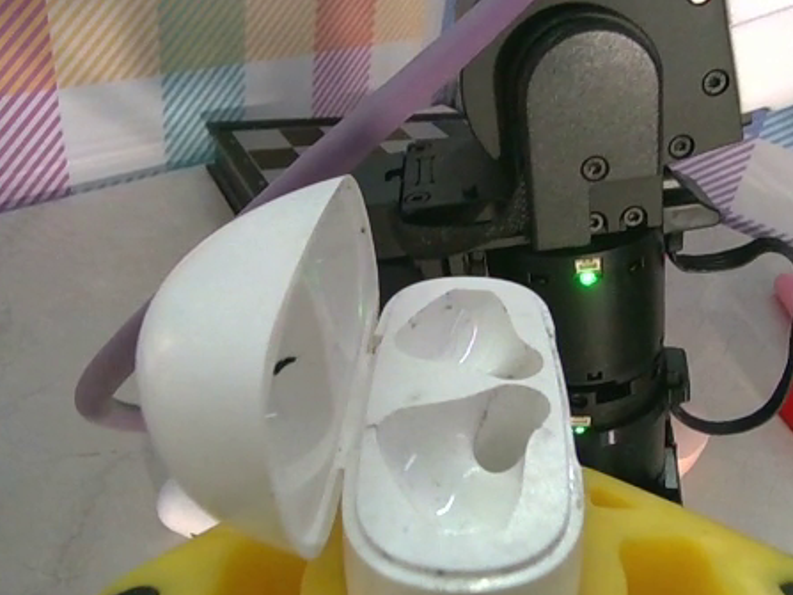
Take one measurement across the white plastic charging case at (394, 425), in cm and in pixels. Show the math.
Real span ~ 4.3 cm
Edge pixels: (198, 247), (577, 591)
Span in pixels = sqrt((577 - 198)**2 + (591 - 247)**2) = 512 px
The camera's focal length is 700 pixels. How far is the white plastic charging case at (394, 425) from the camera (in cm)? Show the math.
Depth = focal length * real span / span in pixels = 700 * 4.3 / 512 = 5.9 cm
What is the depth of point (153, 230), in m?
0.528
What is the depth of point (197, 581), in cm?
6.3
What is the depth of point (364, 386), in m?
0.072
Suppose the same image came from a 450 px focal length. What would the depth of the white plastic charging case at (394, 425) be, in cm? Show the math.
Depth = focal length * real span / span in pixels = 450 * 4.3 / 512 = 3.8 cm
